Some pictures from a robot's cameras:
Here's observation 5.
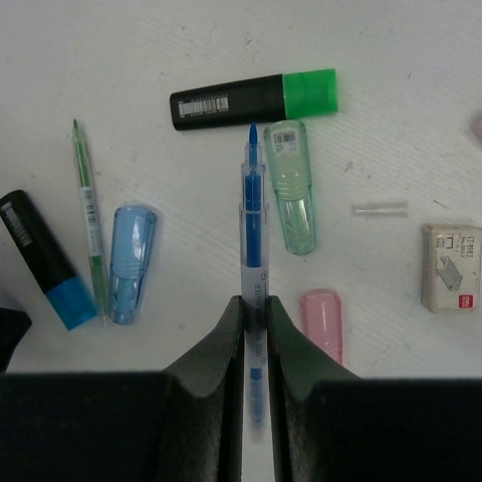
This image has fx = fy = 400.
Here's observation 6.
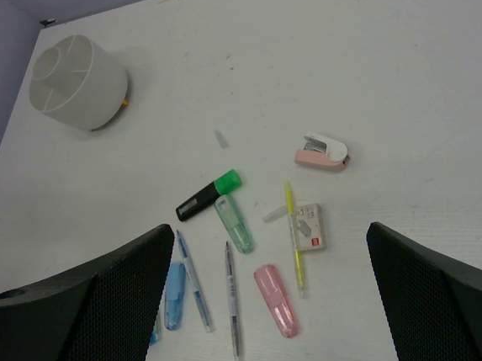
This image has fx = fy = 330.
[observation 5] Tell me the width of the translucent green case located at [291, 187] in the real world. 24 millimeters
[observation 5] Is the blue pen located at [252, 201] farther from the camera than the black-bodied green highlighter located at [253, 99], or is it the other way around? the black-bodied green highlighter
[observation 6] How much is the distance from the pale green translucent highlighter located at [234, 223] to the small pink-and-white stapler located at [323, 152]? 146 millimeters
